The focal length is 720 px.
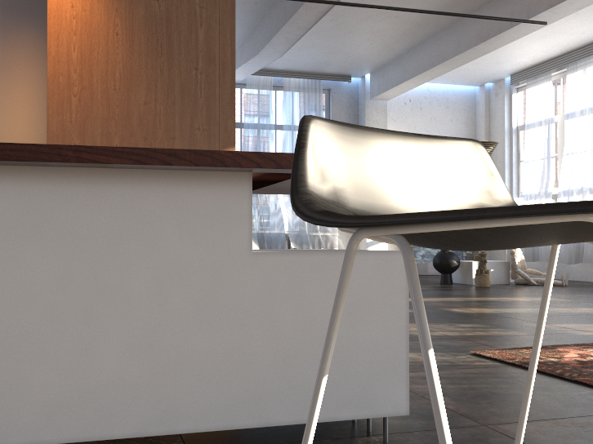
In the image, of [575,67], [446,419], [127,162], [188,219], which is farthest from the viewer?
[575,67]

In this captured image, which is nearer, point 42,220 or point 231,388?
point 42,220

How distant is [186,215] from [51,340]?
20.9 inches

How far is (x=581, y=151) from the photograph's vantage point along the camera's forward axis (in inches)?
477

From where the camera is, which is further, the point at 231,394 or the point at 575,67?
the point at 575,67

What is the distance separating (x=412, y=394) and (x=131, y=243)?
1631 millimetres

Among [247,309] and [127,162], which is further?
[247,309]

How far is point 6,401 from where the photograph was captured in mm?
2071

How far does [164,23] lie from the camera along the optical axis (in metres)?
4.31

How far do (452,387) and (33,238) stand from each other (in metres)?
2.11

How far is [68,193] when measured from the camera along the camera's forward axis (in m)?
2.13

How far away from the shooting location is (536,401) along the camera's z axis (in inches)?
121

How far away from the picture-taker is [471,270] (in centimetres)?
1141

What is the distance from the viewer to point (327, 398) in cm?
233

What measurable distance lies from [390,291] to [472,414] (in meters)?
0.80

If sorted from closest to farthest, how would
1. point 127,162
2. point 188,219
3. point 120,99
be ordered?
point 127,162 < point 188,219 < point 120,99

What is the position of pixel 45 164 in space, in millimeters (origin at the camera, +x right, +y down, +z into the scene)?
(-707, -162, 2060)

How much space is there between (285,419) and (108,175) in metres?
0.94

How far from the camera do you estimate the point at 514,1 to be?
930 cm

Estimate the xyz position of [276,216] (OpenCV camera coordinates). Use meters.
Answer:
(-0.37, -0.10, 13.52)

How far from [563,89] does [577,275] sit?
11.2ft

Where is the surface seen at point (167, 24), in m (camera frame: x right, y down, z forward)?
(-0.77, -1.17, 4.32)

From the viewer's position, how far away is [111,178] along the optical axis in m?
2.17
